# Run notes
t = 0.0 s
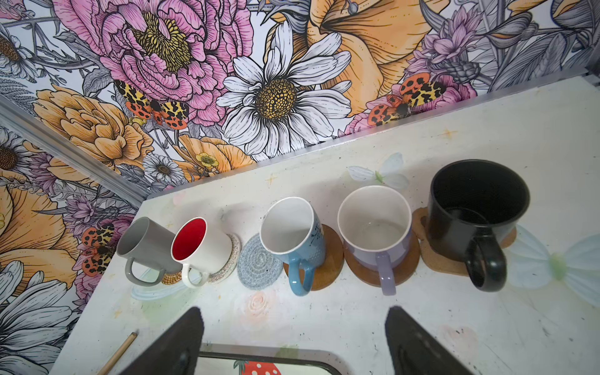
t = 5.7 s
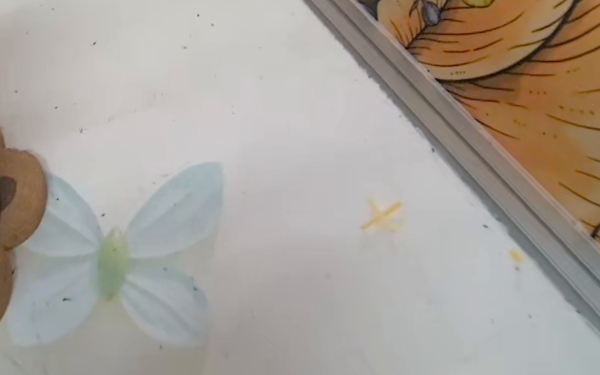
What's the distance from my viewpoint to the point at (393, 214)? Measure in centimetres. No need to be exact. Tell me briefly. The camera is 26 cm from the point at (393, 214).
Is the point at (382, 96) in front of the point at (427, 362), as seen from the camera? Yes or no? no
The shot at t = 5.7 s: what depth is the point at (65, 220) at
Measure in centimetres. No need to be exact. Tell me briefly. Depth: 22 cm.
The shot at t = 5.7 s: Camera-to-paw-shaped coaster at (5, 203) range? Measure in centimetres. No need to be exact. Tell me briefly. Looks like 21 cm.
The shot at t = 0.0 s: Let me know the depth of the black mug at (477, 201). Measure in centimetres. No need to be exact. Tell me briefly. 27 cm.
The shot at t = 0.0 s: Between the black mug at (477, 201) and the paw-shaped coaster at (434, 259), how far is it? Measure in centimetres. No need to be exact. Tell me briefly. That's roughly 9 cm.
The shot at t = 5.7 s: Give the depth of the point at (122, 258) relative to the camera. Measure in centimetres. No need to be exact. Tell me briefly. 22 cm or so.
